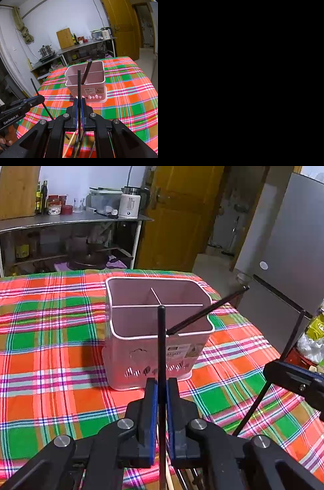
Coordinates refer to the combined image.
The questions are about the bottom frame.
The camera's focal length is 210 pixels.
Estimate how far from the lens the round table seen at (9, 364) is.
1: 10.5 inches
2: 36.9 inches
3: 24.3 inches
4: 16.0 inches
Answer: 1
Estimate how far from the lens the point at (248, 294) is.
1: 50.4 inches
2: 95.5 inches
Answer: 1
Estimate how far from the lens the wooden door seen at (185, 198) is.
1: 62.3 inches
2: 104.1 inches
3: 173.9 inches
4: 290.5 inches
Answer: 1
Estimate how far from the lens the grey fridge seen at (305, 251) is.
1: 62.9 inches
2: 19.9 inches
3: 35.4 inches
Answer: 3
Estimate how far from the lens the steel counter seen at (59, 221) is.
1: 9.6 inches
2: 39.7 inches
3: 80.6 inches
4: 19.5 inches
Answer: 2
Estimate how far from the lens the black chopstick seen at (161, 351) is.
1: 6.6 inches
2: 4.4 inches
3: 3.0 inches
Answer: 2
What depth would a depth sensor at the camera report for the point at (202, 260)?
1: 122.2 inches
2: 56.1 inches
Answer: 1
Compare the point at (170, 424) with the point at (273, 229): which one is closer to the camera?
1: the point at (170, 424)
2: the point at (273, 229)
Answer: 1
